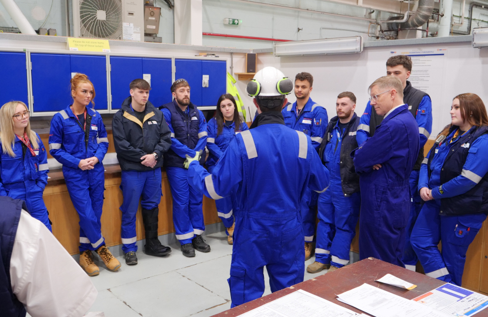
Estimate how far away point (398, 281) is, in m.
1.73
